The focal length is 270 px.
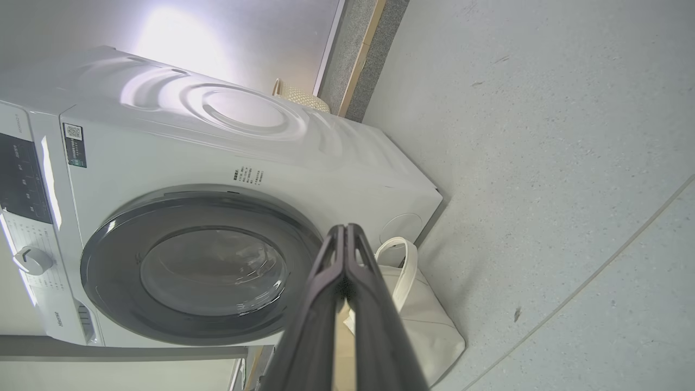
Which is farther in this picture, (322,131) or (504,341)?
(322,131)

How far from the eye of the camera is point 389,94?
1.034 meters

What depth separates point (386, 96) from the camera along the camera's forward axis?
1044 millimetres

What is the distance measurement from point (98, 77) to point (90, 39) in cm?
90.5

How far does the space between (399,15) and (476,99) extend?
0.590 meters

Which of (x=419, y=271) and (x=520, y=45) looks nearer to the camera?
(x=520, y=45)

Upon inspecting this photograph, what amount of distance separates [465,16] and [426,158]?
1.332 feet

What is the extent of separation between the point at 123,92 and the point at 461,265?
0.740m

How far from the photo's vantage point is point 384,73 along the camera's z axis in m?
1.109

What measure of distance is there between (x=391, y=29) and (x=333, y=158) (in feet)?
2.462

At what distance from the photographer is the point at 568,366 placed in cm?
37.3

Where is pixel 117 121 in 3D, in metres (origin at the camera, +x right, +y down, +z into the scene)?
(-0.336, -0.108, 0.382)

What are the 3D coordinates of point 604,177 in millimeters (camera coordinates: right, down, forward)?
(382, -27, 380)

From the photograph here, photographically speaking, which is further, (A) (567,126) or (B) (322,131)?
(B) (322,131)

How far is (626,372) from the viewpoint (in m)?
0.313

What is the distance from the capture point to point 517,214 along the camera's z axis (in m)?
0.493

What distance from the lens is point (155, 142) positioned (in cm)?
40.1

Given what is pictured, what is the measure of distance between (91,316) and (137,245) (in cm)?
25.6

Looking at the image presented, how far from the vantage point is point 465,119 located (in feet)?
2.157

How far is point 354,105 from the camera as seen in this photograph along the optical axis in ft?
3.742

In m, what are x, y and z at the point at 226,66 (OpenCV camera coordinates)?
(-0.551, -0.597, 1.224)

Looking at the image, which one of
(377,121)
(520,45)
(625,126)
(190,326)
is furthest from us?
(377,121)

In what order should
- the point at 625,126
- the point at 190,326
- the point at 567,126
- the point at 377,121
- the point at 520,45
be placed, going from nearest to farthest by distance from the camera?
the point at 625,126 → the point at 567,126 → the point at 520,45 → the point at 190,326 → the point at 377,121
